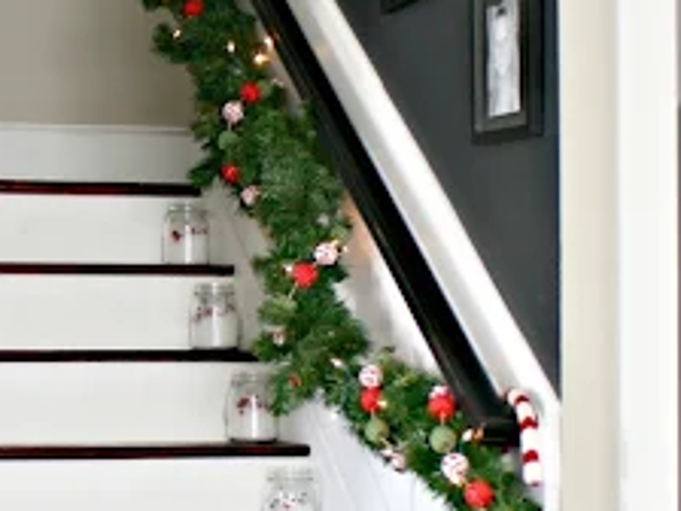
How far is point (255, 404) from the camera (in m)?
4.219
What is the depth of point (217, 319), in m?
4.477
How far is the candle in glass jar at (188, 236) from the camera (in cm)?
469.1
